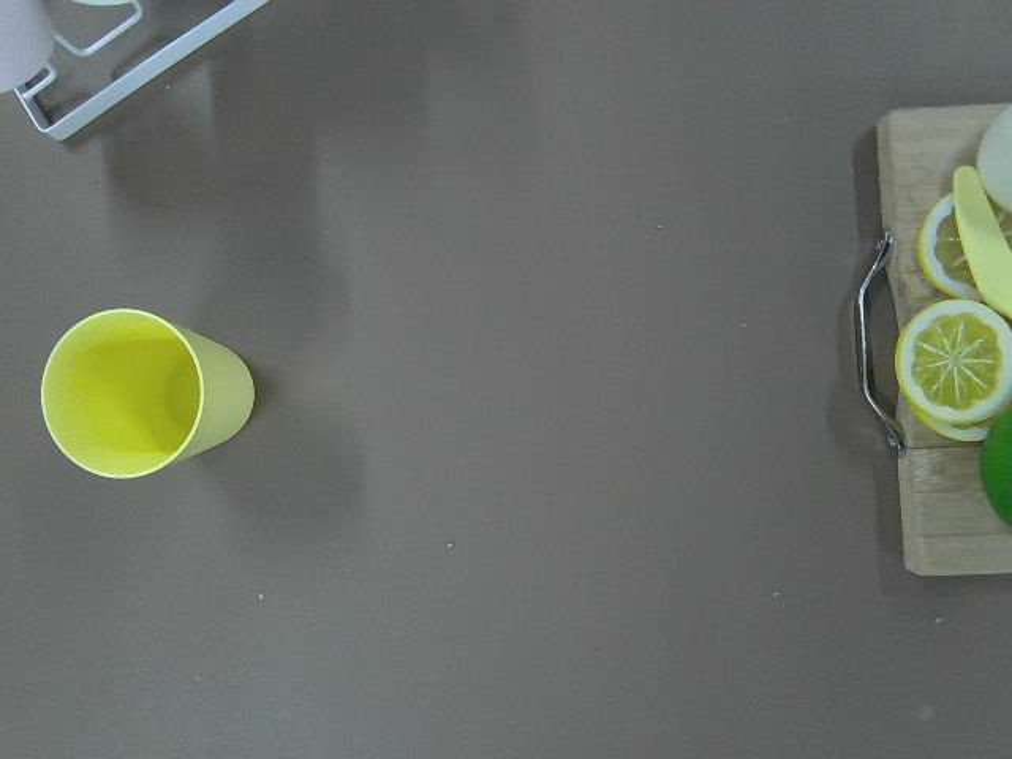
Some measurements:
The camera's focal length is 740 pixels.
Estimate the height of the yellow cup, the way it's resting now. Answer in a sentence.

In this pose, the height of the yellow cup is 7.9 centimeters.

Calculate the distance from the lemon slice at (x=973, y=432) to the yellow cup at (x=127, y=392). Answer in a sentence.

The straight-line distance between the lemon slice at (x=973, y=432) and the yellow cup at (x=127, y=392) is 42.3 centimeters.

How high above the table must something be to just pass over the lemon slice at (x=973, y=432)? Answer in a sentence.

Measured up from the table, the highest point of the lemon slice at (x=973, y=432) is at 2.8 centimeters.

